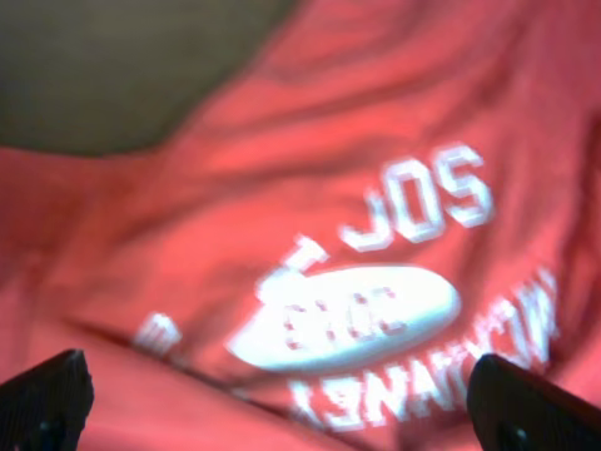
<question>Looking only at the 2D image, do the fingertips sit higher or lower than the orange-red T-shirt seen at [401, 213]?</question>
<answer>Lower.</answer>
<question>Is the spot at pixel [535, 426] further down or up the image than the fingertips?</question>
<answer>Down.</answer>
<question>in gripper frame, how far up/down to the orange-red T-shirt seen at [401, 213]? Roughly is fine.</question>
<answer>Down: 4 cm.</answer>
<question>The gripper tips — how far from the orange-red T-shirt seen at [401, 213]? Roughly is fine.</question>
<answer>20 cm.</answer>
